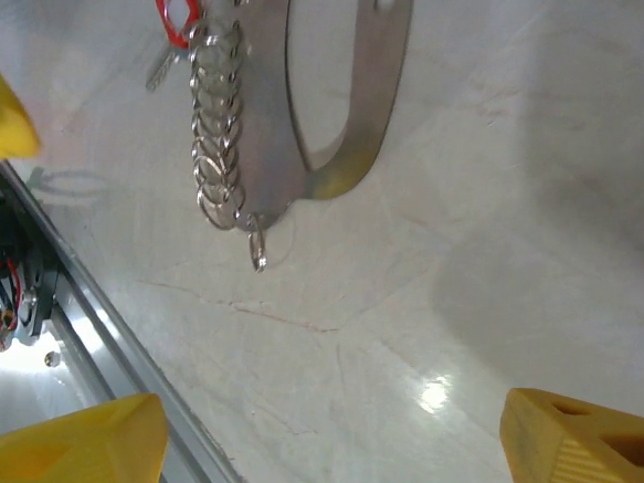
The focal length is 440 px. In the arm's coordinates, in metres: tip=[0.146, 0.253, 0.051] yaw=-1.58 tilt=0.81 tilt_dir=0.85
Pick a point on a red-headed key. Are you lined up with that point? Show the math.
Red-headed key: pixel (177, 12)
Spot straight below the gripper: (424, 375)
Gap right in the picture: about -0.118 m
Gap up in the picture: about 0.151 m
Picture right, in the arm's axes = (cos(yaw), sin(yaw)) = (cos(-1.58), sin(-1.58)) = (-0.009, -1.000)
Picture up, in the arm's axes = (-sin(yaw), cos(yaw)) = (1.000, -0.009)
Move = gap right * picture right + gap up * picture up = -0.118 * (-0.009, -1.000) + 0.151 * (1.000, -0.009) = (0.152, 0.117) m
Target = tip + move = (0.146, 0.253) + (0.152, 0.117) = (0.298, 0.370) m
Length of the move = sqrt(0.152^2 + 0.117^2) = 0.192 m
Lined up (within 0.02 m)? 0.192 >= 0.02, so no
